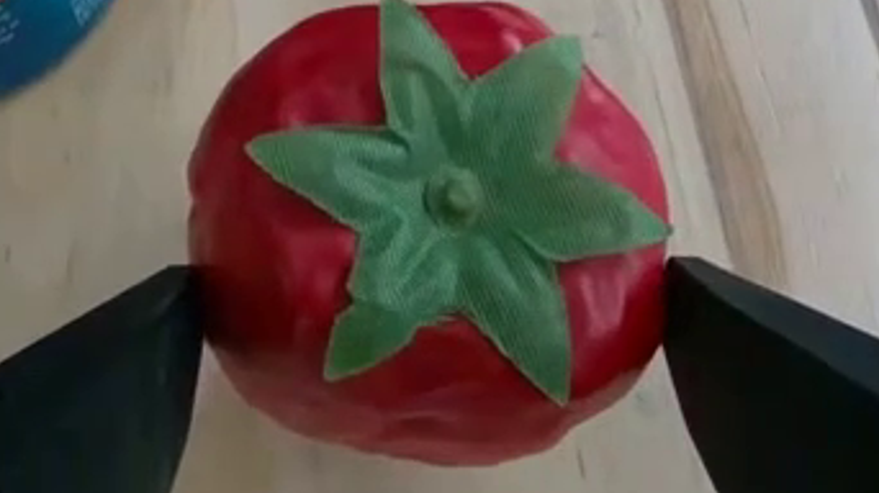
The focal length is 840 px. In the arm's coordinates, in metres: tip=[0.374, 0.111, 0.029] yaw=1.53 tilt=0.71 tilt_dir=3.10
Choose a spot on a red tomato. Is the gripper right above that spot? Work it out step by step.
Red tomato: pixel (427, 224)
Where the gripper would land: (451, 307)
Gap right in the picture ≈ -0.005 m
Gap up in the picture ≈ 0.006 m
Picture right, in the arm's axes = (cos(yaw), sin(yaw)) = (cos(1.53), sin(1.53)) = (0.041, 0.999)
Picture up, in the arm's axes = (-sin(yaw), cos(yaw)) = (-0.999, 0.041)
Move = gap right · picture right + gap up · picture up = -0.005 · (0.041, 0.999) + 0.006 · (-0.999, 0.041) = (-0.006, -0.005) m
Goal = tip + move = (0.374, 0.111) + (-0.006, -0.005) = (0.368, 0.106) m
Length of the move = √((-0.006)² + (-0.005)²) = 0.008 m
Lined up (within 0.02 m)? 0.008 < 0.02, so yes
